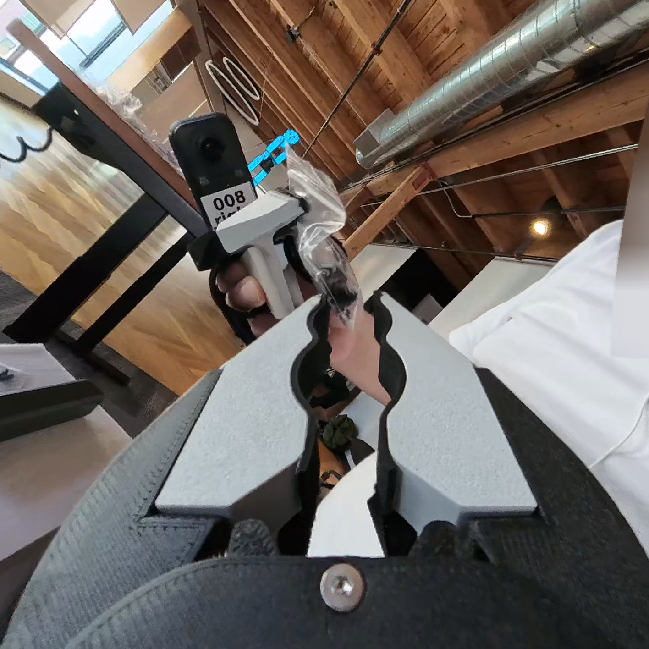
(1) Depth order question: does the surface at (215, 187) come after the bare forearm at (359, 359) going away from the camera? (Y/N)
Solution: N
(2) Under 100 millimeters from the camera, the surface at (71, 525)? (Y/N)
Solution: Y
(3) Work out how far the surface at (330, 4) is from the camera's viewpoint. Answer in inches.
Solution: 163.7 inches
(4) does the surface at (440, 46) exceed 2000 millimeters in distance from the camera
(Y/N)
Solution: Y
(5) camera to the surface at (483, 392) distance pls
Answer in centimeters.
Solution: 8.4 centimeters
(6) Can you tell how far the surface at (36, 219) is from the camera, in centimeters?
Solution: 295.2 centimeters
